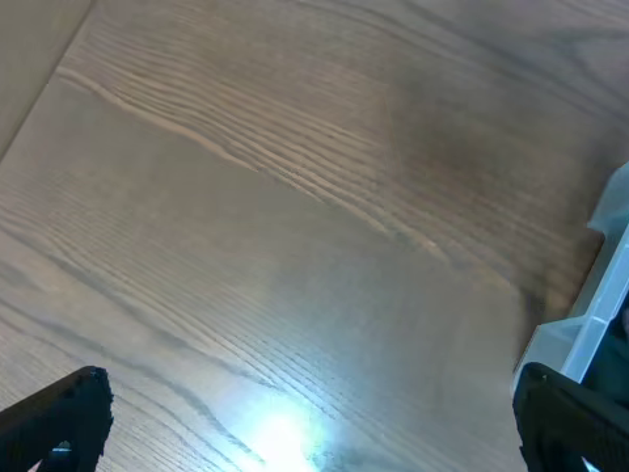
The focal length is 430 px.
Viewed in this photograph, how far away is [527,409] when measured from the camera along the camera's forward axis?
93 mm

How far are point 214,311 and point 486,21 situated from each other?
0.413 meters

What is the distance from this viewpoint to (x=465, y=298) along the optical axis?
15.89 inches

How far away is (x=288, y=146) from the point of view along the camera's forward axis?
0.451m

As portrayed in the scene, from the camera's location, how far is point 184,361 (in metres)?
0.427

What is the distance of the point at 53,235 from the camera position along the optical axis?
469mm

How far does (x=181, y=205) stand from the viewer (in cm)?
45.5

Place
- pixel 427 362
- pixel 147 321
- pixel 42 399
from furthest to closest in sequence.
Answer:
pixel 147 321, pixel 427 362, pixel 42 399

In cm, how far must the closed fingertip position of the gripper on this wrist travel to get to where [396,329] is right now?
32.6

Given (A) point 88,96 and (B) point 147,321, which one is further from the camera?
(A) point 88,96

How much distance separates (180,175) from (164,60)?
0.465ft

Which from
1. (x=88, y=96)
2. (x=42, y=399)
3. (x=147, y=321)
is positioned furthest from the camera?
(x=88, y=96)

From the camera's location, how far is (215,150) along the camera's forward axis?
18.14 inches

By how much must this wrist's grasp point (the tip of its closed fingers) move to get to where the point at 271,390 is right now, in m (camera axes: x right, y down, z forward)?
(-0.038, 0.116, 0.316)

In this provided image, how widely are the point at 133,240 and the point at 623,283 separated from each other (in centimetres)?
43.2

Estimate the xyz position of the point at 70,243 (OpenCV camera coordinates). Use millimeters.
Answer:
(-272, 8, 464)

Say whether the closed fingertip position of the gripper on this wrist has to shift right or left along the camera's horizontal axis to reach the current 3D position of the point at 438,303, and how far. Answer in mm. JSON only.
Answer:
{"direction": "right", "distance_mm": 121}

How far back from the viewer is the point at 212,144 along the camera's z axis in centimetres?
46.2

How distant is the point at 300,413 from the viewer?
40.4cm

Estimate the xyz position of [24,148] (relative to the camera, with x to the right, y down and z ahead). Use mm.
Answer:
(-345, -104, 492)

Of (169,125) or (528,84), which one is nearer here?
(528,84)

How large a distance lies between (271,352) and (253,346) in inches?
0.76

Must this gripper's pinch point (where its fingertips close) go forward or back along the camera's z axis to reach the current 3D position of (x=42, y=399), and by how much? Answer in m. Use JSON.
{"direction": "back", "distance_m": 0.020}

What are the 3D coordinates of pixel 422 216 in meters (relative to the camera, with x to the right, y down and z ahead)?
(0.106, -0.019, 0.421)

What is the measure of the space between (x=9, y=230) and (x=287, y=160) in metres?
0.332

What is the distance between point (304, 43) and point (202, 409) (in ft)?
1.312
